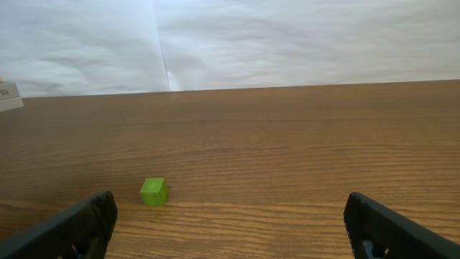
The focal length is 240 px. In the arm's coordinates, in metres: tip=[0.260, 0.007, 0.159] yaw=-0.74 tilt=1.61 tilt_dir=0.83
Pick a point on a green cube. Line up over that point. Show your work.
Green cube: pixel (153, 191)
Spot straight below the gripper: below the picture
Offset right in the picture ≈ -0.124 m
Offset up in the picture ≈ 0.144 m
Picture right, in the arm's axes = (cos(yaw), sin(yaw)) = (cos(-0.74), sin(-0.74)) = (0.738, -0.674)
Picture up, in the arm's axes = (-sin(yaw), cos(yaw)) = (0.674, 0.738)
Move = offset right × picture right + offset up × picture up = -0.124 × (0.738, -0.674) + 0.144 × (0.674, 0.738) = (0.006, 0.190) m
Target = tip + move = (0.260, 0.007) + (0.006, 0.190) = (0.266, 0.197) m
Length of the move = √(0.006² + 0.190²) = 0.190 m
Already lined up (within 0.02 m)? 0.190 ≥ 0.02, so no
